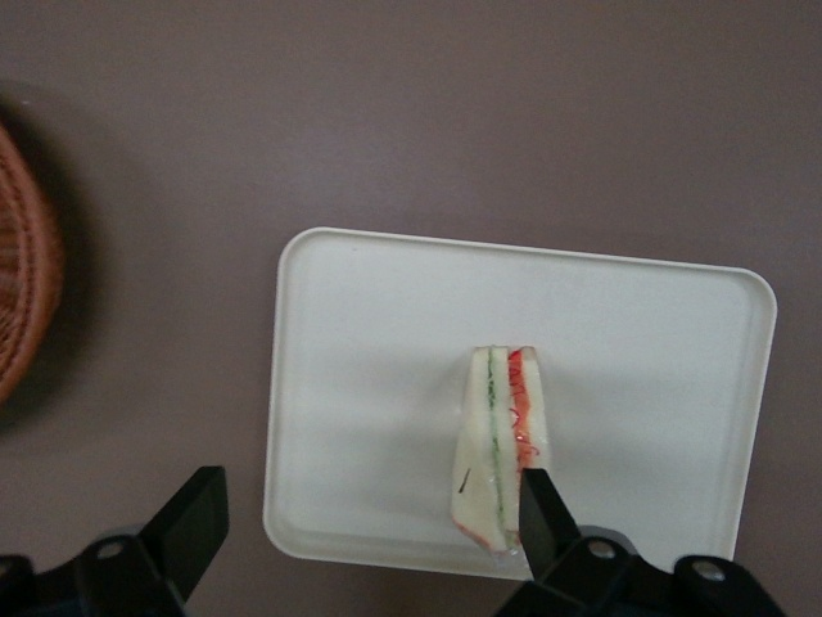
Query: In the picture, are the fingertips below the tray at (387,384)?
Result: Yes.
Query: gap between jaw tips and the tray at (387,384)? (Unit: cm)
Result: 23 cm.
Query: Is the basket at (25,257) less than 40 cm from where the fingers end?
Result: Yes.
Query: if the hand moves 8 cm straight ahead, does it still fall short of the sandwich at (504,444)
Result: Yes.
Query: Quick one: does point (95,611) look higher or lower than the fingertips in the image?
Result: Lower.
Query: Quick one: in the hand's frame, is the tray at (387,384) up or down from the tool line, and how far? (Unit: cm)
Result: Down 4 cm.
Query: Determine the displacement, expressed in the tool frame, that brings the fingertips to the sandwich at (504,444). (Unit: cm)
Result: Right 8 cm, then down 7 cm, then forward 18 cm.
